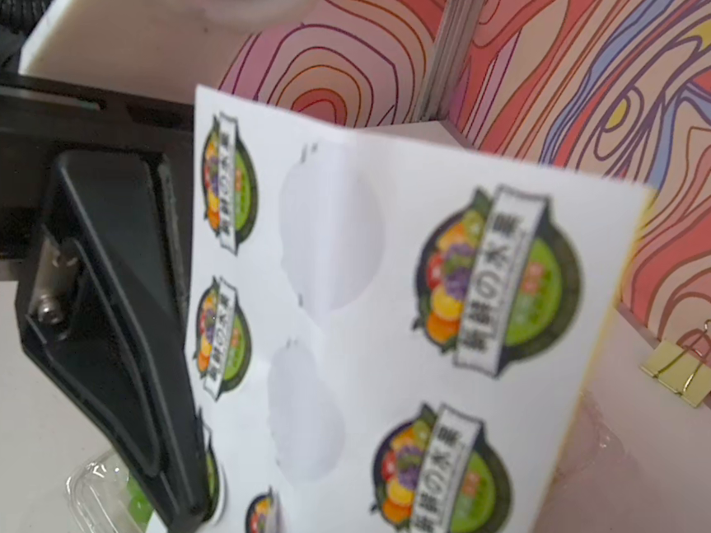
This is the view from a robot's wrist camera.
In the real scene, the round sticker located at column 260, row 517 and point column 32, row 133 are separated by 9.3 cm, point to point.
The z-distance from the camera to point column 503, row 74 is 78.6 cm.
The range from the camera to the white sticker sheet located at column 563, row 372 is 6.9 cm.
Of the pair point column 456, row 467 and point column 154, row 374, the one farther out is point column 154, row 374.
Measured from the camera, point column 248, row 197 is 9.4 cm away.
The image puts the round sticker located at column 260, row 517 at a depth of 10.2 cm.
